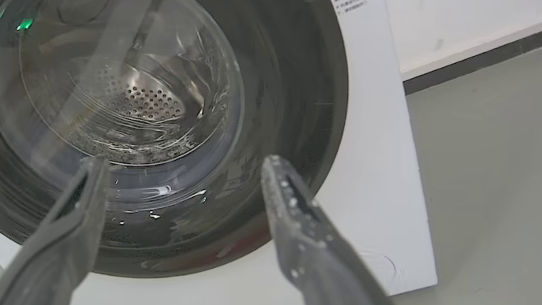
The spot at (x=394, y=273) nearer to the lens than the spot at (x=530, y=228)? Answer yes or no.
Yes.
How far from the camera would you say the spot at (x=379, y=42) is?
Roughly 43.3 centimeters.
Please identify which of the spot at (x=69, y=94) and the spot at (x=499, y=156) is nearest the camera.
The spot at (x=69, y=94).
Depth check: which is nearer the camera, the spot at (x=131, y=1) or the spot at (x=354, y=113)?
The spot at (x=131, y=1).
